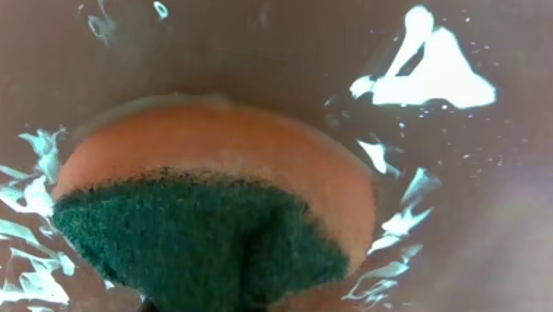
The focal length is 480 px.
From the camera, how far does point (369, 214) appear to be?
0.087m

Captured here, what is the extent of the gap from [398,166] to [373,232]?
13 mm

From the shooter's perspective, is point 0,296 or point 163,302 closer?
point 163,302

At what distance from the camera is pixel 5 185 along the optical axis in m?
0.085

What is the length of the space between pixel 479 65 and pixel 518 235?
3.3 cm

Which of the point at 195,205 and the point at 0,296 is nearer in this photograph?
the point at 195,205

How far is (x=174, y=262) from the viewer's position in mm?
75

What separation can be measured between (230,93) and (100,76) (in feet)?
0.076

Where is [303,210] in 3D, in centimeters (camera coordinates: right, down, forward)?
(0.4, 0.9, 7.8)

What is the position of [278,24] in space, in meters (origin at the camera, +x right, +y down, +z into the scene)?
(0.000, -0.022, 0.078)

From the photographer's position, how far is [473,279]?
0.321 feet

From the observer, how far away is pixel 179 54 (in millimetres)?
78

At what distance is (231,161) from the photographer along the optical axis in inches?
2.92

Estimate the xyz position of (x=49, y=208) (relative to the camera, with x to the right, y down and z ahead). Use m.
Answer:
(-0.044, 0.010, 0.087)

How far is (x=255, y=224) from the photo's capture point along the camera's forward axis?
0.252 feet

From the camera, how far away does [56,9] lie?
0.074 meters

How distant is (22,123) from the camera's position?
0.266 ft

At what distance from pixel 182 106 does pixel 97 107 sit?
16mm

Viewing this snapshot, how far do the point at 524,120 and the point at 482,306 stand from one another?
0.123ft

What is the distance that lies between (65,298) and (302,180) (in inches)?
2.22
